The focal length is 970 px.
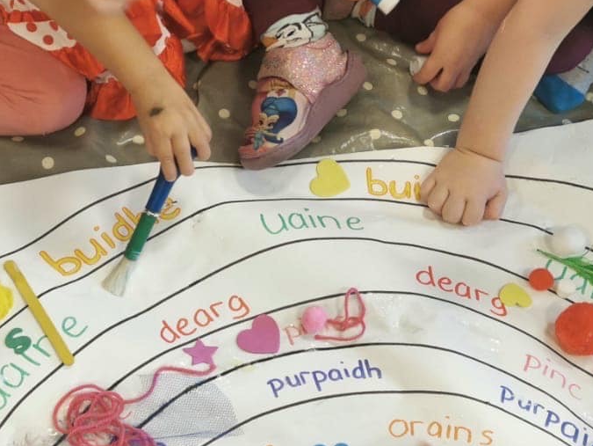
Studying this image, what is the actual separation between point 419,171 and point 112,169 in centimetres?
28

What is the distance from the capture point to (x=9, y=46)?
89 cm

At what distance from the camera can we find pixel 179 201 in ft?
2.85

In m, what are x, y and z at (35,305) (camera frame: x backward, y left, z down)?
(-0.81, 0.22, 0.07)

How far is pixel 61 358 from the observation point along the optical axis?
2.60 ft

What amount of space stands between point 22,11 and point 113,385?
0.35 meters

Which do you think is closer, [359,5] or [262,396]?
[262,396]

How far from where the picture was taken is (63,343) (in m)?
0.80

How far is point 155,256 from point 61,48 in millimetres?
209

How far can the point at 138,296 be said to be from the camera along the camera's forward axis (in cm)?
82

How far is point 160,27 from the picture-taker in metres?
0.91

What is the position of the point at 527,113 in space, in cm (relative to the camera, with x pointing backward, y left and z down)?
(-95, -22, -10)

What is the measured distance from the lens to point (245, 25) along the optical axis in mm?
959

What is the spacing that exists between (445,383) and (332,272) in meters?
0.14

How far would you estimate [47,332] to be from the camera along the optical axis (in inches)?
31.5

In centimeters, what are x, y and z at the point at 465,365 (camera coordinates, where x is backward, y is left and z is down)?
(-82, -14, 12)

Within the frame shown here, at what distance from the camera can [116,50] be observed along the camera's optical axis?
83 cm

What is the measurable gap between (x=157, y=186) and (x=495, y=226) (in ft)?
1.01

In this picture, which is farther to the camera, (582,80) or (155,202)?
(582,80)

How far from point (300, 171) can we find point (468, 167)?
0.50ft

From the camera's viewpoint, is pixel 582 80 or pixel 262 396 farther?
pixel 582 80
